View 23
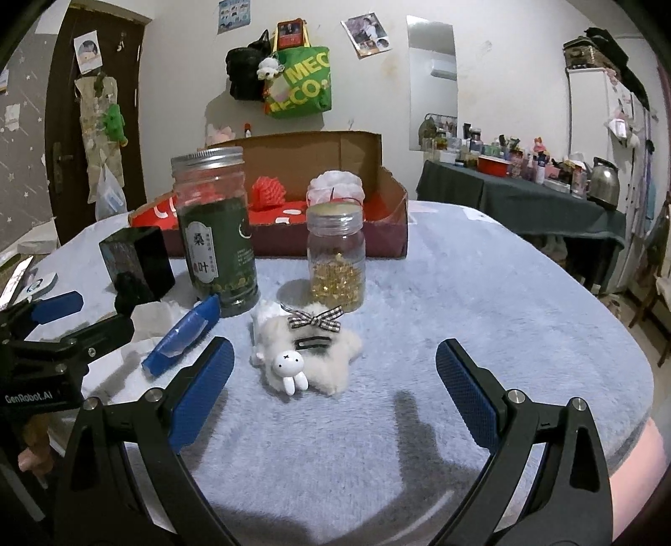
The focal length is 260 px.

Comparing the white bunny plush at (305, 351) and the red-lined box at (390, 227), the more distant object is the red-lined box.
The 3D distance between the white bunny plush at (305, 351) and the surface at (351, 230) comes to 8.4 cm.
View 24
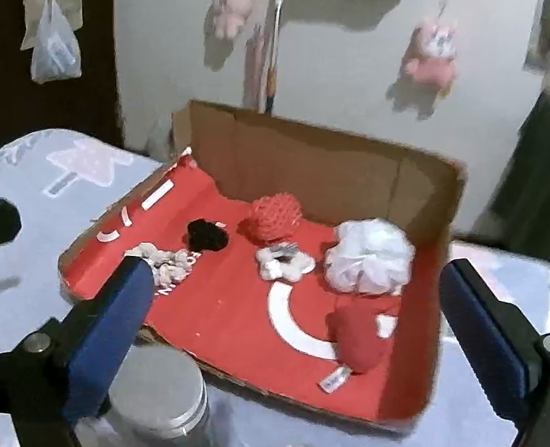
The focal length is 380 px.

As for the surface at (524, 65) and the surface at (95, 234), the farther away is the surface at (524, 65).
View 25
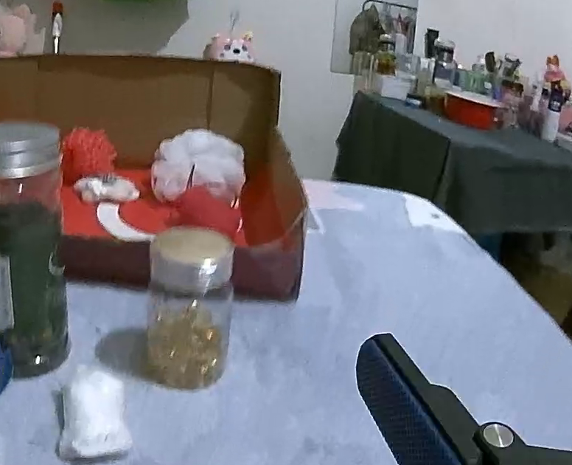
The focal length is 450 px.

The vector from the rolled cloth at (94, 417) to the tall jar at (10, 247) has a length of 8.6 cm.
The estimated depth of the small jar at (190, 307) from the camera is 21.0 cm.
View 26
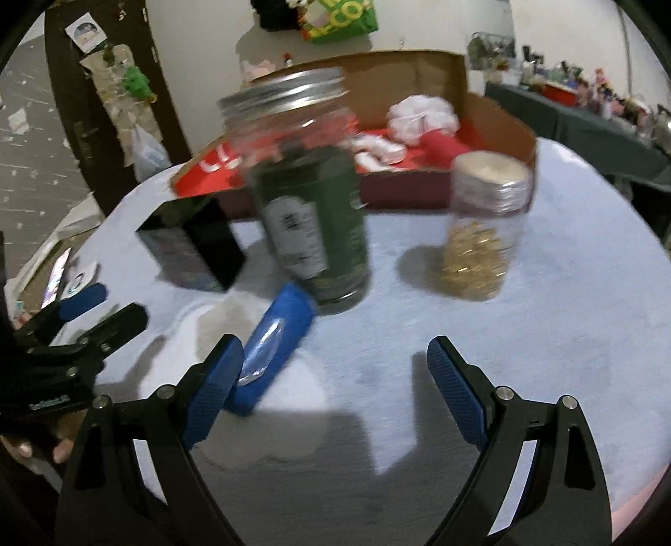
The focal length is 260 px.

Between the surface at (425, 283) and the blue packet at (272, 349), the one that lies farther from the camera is the surface at (425, 283).
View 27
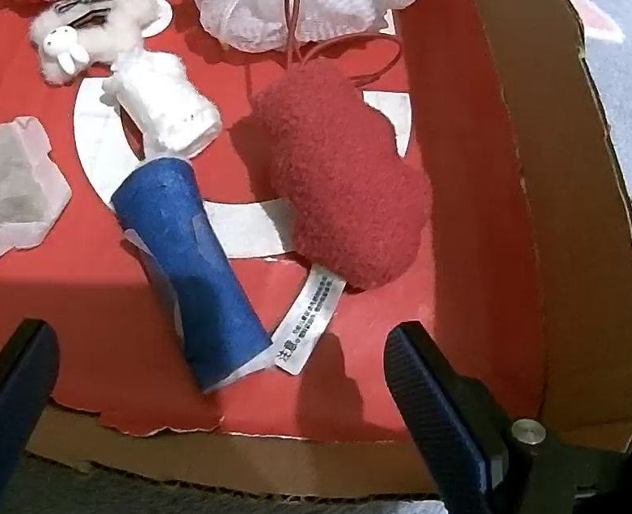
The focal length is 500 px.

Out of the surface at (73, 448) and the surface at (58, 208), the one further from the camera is the surface at (58, 208).
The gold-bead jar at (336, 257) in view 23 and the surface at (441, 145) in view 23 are 141.2 cm apart.
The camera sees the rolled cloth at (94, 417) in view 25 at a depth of 17.5 cm.
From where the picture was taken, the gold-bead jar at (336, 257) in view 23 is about 18.0 cm away.
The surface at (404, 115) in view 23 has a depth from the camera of 123.0 cm.
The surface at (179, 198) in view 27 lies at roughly 15.2 cm from the camera.
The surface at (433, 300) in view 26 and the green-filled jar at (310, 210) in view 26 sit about 9.1 cm from each other.
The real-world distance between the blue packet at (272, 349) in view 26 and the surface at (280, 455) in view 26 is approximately 5.5 cm.
